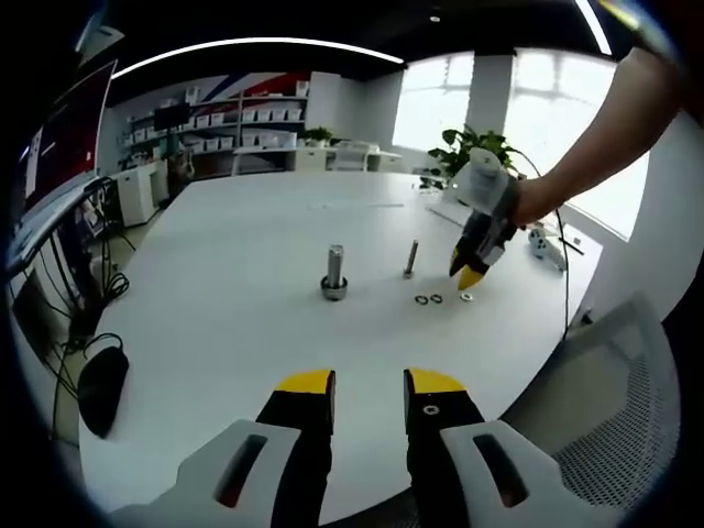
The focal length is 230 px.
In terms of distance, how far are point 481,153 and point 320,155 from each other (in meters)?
2.85

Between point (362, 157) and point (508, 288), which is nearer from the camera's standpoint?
point (508, 288)

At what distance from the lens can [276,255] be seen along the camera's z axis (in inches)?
14.55

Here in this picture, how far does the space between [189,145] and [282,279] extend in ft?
17.25

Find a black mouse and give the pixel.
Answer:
[99, 391]

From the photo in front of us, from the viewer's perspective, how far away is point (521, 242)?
631mm

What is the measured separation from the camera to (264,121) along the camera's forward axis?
3810 mm

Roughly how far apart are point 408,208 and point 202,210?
61.2cm

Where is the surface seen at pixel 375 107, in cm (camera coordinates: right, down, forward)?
(20.3, -335.6, 405.2)

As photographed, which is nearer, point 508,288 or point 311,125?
point 508,288

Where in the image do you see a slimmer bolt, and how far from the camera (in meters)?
[410, 259], 0.355 meters

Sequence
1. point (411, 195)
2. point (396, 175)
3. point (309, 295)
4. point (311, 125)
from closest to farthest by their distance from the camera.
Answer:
point (309, 295) < point (411, 195) < point (396, 175) < point (311, 125)

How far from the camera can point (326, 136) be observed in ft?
9.70

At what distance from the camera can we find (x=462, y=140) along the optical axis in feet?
2.82

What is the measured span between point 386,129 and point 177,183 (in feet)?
12.71

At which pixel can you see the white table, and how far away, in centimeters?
(209,319), 22.8 centimeters

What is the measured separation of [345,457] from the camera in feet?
0.45

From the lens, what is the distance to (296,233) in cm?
44.9

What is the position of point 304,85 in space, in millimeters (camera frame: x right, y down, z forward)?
(-1331, -3924, 3757)

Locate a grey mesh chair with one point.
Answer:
(627, 418)

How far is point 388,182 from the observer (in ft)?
3.43

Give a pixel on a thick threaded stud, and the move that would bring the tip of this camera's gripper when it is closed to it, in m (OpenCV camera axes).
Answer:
[334, 270], offset (-0.035, -0.047, 0.157)
